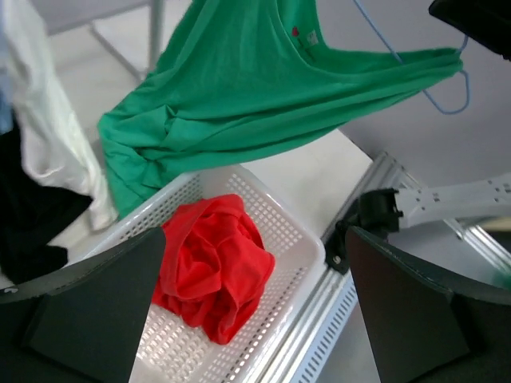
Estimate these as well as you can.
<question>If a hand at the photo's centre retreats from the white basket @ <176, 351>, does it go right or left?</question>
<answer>right</answer>
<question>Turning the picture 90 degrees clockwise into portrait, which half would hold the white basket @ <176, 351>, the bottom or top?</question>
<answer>top</answer>
